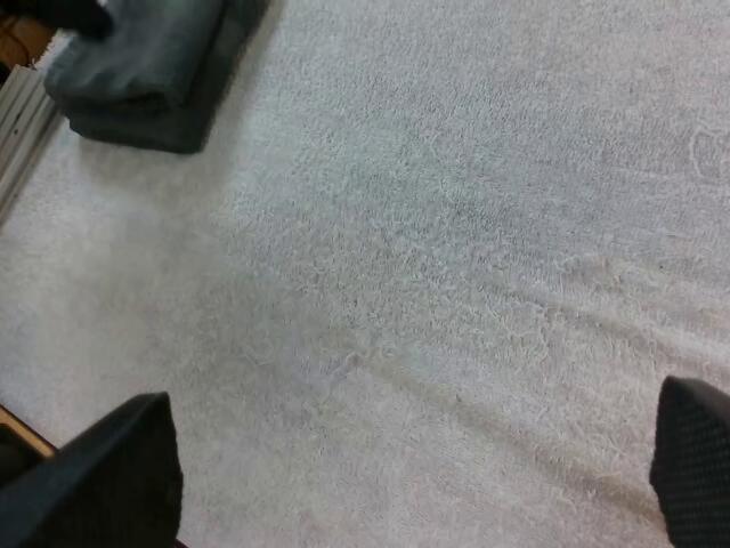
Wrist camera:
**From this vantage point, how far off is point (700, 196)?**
36.1cm, roughly.

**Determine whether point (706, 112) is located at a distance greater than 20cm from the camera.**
yes

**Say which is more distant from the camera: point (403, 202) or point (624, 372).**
Point (403, 202) is the more distant one.

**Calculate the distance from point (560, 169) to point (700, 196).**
Roughly 7.6cm in a straight line.

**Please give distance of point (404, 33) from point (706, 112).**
Looks like 20.9cm.

